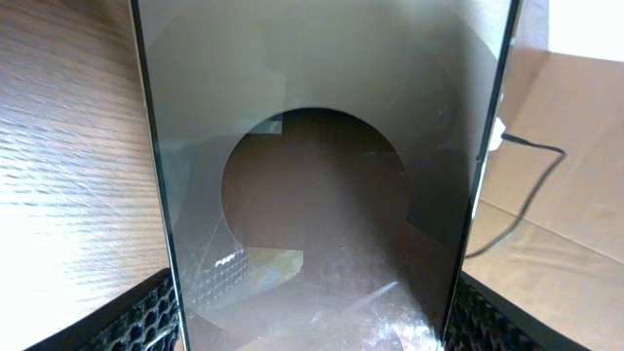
- Point <187, 177> or point <527, 62>: which one is nearer the camera?
- point <187, 177>
- How much deeper does point <556, 157> sit in the image than point <431, 137>? Roughly is fine.
- 68 centimetres
- Not the pixel distance, the real one: how far is point <339, 176> from point <556, 157>? Roughly is fine.
- 89 centimetres
